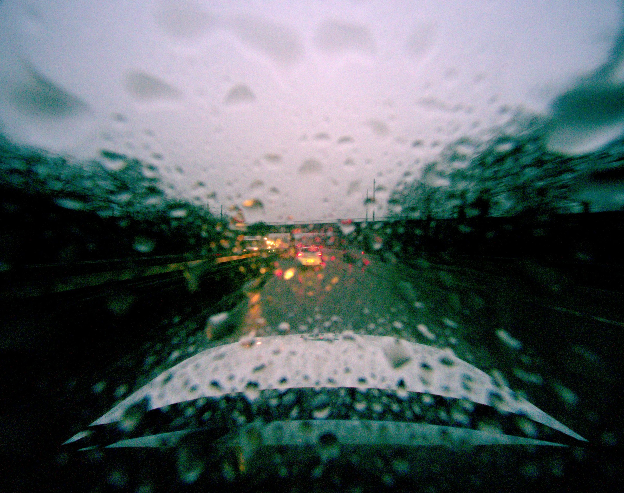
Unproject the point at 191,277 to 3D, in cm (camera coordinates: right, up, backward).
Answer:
(-353, -90, -661)

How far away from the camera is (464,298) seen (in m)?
6.58

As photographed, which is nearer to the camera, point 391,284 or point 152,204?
point 391,284

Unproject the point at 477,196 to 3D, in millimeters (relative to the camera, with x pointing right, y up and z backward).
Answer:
(14933, 4500, -21702)

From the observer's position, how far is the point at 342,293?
24.0ft

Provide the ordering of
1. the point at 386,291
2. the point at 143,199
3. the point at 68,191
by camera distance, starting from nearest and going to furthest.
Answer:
the point at 386,291
the point at 68,191
the point at 143,199

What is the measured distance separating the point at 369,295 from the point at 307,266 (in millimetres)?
7919

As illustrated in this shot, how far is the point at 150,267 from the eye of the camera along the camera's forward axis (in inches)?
214

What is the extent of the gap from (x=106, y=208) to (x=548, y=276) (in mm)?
38627

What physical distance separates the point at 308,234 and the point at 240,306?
9074 mm

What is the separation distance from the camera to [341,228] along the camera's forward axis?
5230cm

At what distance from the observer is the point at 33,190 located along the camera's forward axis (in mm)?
17172

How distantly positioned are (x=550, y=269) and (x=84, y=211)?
108 feet

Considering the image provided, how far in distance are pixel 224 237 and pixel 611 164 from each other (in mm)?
20021

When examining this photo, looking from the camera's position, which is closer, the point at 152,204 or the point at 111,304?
the point at 111,304

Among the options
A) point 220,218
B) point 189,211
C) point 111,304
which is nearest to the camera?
point 111,304

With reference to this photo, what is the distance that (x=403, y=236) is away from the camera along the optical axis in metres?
33.1

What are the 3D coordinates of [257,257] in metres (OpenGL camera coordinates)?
(-3.12, -0.65, -12.49)

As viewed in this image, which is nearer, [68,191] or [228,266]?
[228,266]

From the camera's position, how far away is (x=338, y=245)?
21472 millimetres

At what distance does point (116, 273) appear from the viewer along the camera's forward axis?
14.1ft

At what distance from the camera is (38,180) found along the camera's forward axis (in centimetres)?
1812

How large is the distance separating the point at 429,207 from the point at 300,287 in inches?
794
